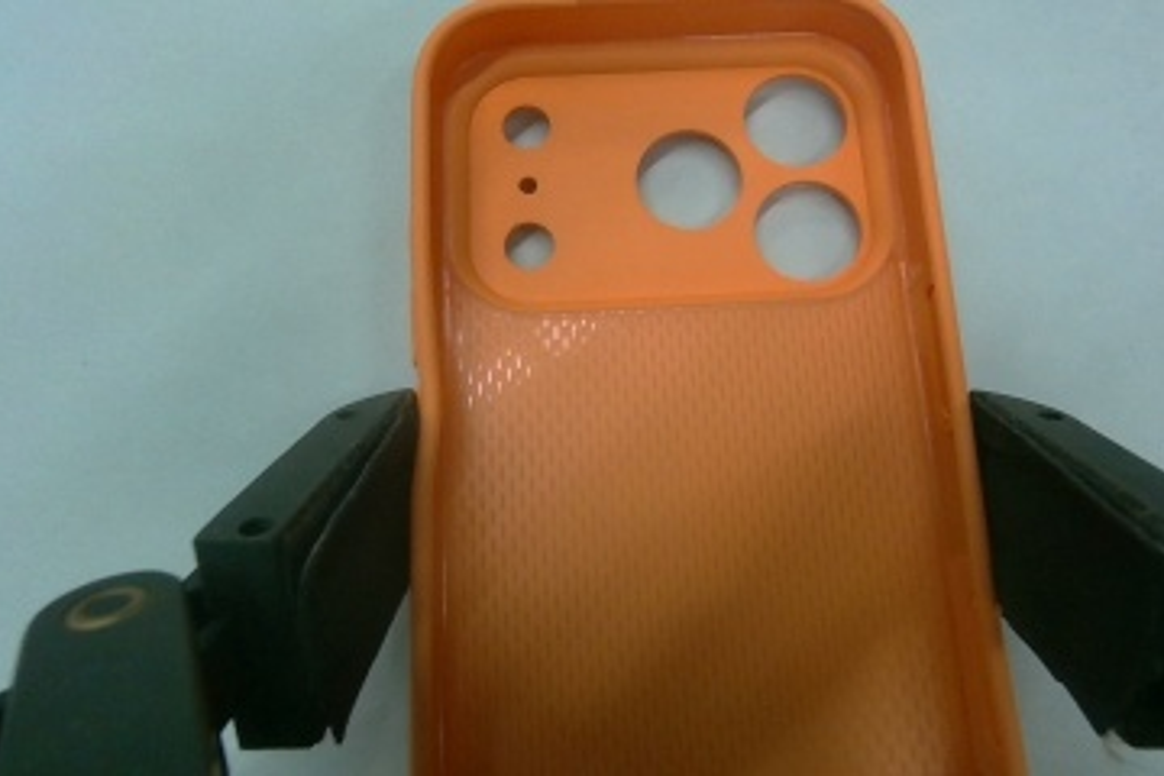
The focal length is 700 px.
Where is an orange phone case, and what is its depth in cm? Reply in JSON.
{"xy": [703, 606], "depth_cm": 8.7}
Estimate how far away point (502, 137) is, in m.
0.10
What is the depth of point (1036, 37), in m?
0.12
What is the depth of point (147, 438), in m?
0.11
